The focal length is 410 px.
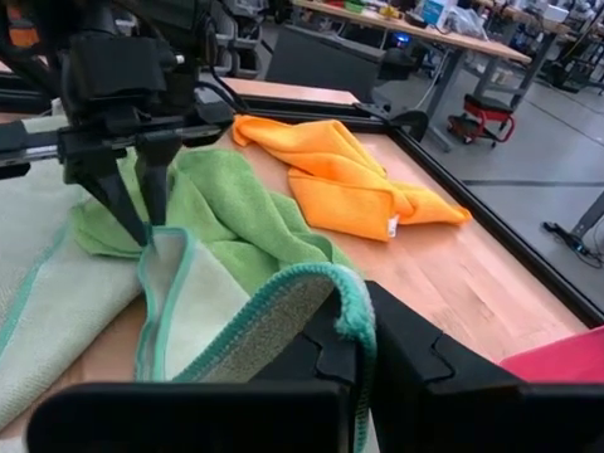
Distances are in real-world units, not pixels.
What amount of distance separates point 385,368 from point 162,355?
0.736ft

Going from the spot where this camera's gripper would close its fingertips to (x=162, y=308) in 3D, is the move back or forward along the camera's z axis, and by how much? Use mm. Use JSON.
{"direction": "forward", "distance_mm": 180}

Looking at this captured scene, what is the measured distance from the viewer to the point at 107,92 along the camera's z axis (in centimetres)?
25.7

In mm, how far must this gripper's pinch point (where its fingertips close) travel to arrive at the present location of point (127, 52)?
234

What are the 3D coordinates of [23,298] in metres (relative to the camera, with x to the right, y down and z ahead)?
(-0.189, 0.049, 0.279)

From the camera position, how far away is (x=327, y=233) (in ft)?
1.48

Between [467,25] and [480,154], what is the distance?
3.172 ft

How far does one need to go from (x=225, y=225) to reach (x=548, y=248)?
7.988ft

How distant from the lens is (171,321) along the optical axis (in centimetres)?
28.5

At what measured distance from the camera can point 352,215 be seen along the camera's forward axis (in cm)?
44.7

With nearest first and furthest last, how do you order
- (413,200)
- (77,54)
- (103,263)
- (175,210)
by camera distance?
(77,54)
(103,263)
(175,210)
(413,200)

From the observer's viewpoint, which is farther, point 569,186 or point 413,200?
point 569,186

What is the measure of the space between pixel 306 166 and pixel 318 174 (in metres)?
0.02

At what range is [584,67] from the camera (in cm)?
476.8

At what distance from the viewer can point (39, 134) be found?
280 mm

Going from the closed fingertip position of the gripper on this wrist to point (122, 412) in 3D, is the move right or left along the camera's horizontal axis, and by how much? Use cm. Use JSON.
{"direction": "left", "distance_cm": 3.0}

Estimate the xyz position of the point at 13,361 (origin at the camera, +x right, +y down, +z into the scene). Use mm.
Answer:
(-175, 82, 249)

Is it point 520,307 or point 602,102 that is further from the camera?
point 602,102

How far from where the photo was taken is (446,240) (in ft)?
1.65

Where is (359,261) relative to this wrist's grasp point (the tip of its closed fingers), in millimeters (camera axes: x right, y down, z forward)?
(47, 18, 321)

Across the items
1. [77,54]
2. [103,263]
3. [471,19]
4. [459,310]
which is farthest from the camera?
[471,19]

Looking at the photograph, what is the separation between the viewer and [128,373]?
0.27 meters

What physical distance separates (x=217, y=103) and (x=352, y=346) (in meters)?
0.30

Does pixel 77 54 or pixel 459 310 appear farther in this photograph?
pixel 459 310

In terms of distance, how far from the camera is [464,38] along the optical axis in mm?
2614

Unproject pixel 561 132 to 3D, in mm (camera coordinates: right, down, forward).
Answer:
(2785, -1005, 4232)

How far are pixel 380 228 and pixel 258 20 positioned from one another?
200.2 centimetres
